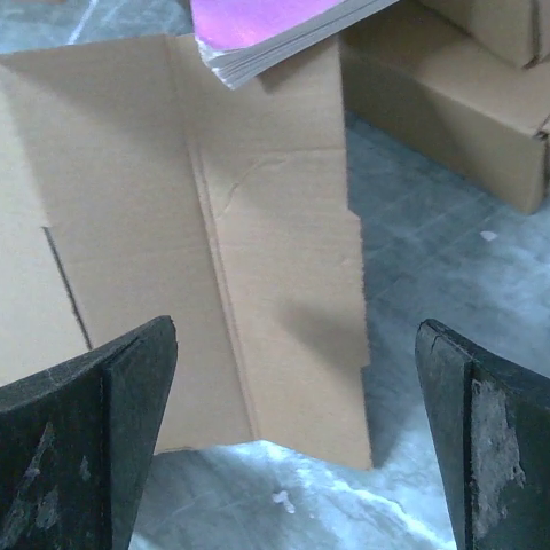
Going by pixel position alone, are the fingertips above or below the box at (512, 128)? In the photo, the fingertips are below the box at (512, 128).
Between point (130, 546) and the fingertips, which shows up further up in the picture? The fingertips are further up in the picture.
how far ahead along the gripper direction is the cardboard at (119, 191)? The remaining forward travel before the fingers are even with the cardboard at (119, 191) is 4.4 centimetres.
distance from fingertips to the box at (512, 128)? The box at (512, 128) sits 8.7 centimetres from the gripper's fingertips.
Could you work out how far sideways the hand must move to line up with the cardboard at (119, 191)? Lining my fingers up with the cardboard at (119, 191) takes a sideways move of 6.7 centimetres left.
